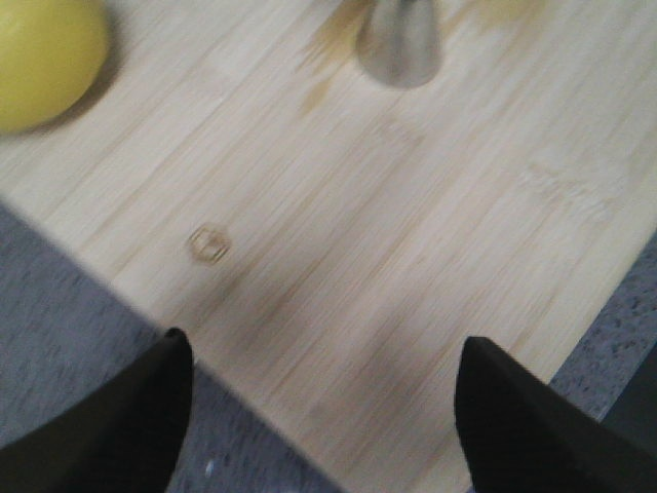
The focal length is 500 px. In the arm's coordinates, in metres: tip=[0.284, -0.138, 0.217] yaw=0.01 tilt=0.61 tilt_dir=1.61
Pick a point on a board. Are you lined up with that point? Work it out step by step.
Board: at (332, 225)
Going straight down, the gripper lands at: (324, 364)
Error right in the image ≈ 0.001 m
Error up in the image ≈ 0.056 m
Image right, in the arm's axes = (cos(yaw), sin(yaw)) = (cos(0.01), sin(0.01)) = (1.000, 0.010)
Image up, in the arm's axes = (-sin(yaw), cos(yaw)) = (-0.010, 1.000)
Move = error right × image right + error up × image up = 0.001 × (1.000, 0.010) + 0.056 × (-0.010, 1.000) = (0.000, 0.056) m
Target = tip + move = (0.284, -0.138) + (0.000, 0.056) = (0.284, -0.082) m
Distance to move = √(0.000² + 0.056²) = 0.056 m
Lined up (within 0.02 m)? 0.056 ≥ 0.02, so no
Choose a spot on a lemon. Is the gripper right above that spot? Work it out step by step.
Lemon: at (53, 40)
Going straight down, the gripper lands at: (324, 364)
Error right in the image ≈ -0.100 m
Error up in the image ≈ 0.109 m
Image right, in the arm's axes = (cos(yaw), sin(yaw)) = (cos(0.01), sin(0.01)) = (1.000, 0.010)
Image up, in the arm's axes = (-sin(yaw), cos(yaw)) = (-0.010, 1.000)
Move = error right × image right + error up × image up = -0.100 × (1.000, 0.010) + 0.109 × (-0.010, 1.000) = (-0.101, 0.108) m
Target = tip + move = (0.284, -0.138) + (-0.101, 0.108) = (0.183, -0.030) m
Distance to move = √((-0.101)² + 0.108²) = 0.148 m
Lined up (within 0.02 m)? 0.148 ≥ 0.02, so no
